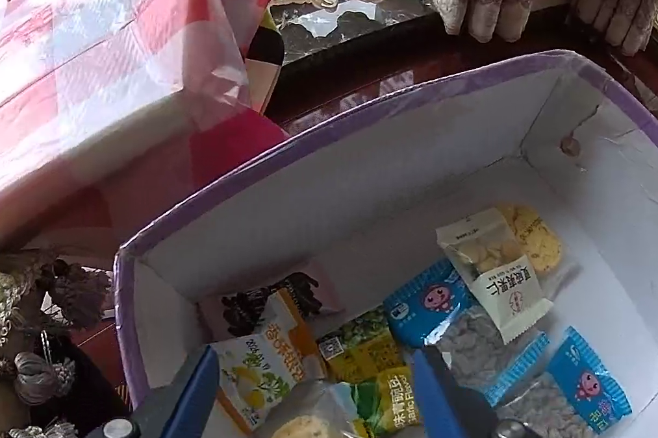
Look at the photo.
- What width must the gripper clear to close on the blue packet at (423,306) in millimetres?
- Approximately 55 millimeters.
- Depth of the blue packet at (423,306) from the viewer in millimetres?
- Approximately 237 millimeters.
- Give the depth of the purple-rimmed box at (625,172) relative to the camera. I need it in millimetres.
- Approximately 213 millimeters.
